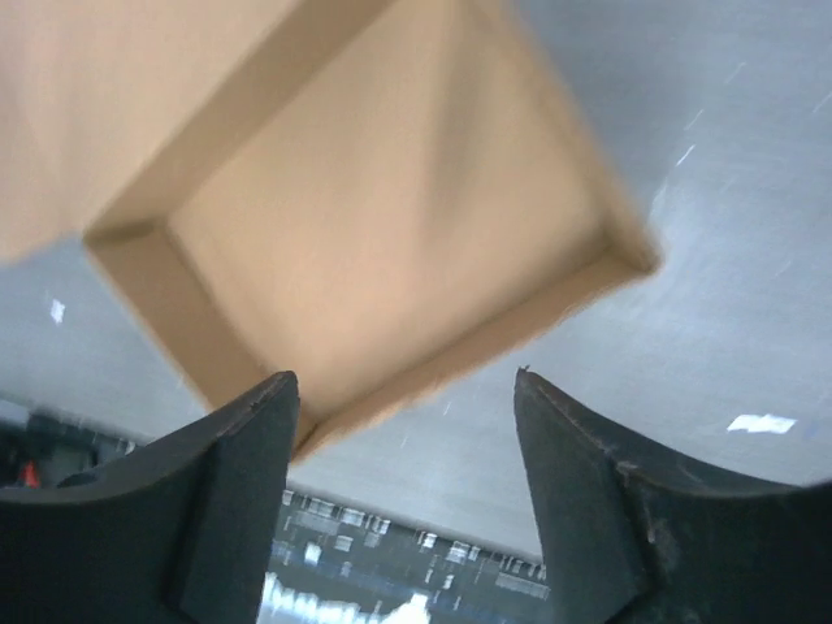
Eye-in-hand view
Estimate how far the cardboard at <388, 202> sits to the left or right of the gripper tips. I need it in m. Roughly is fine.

0.01 metres to the left

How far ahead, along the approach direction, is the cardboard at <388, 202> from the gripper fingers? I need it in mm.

168 millimetres

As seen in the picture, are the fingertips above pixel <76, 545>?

yes

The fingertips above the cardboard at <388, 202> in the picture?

no

